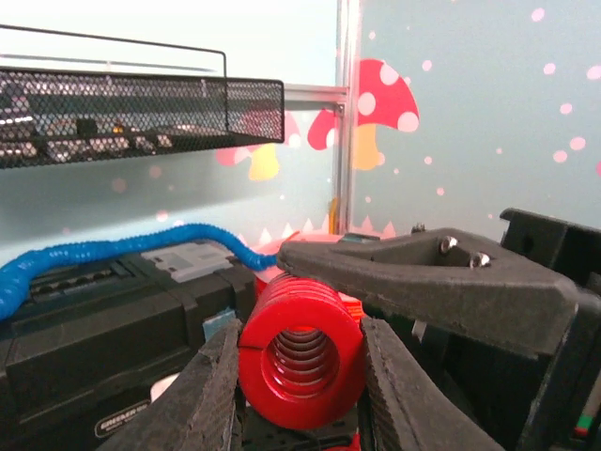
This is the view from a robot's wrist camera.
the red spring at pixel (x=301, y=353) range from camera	105 millimetres
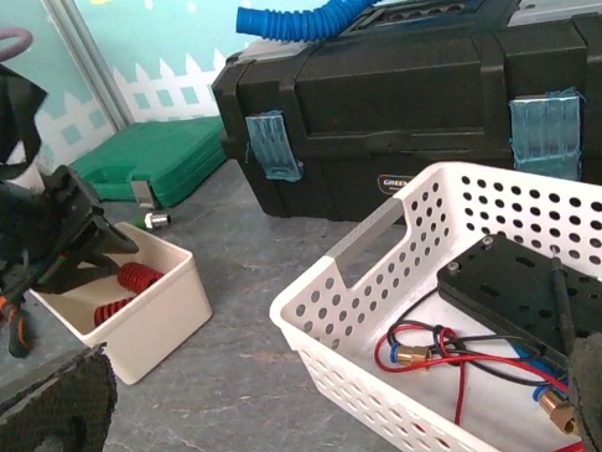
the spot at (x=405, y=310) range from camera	392 millimetres
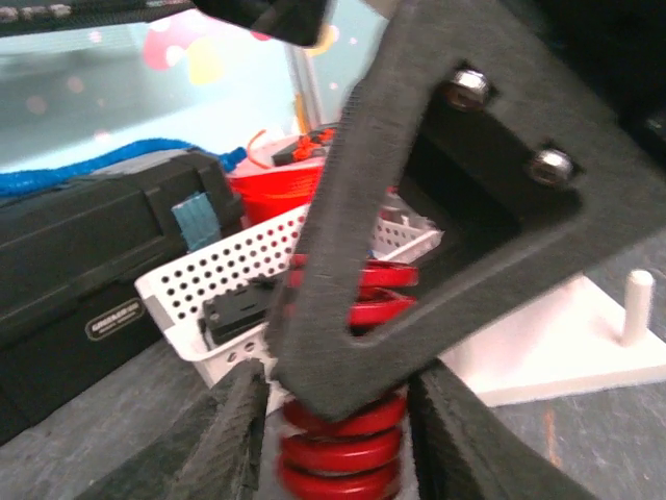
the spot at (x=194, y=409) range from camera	72 millimetres
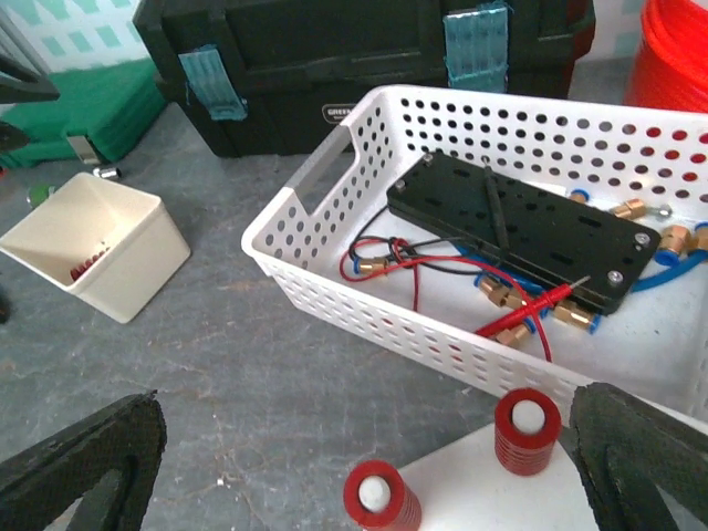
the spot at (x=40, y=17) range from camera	658 millimetres
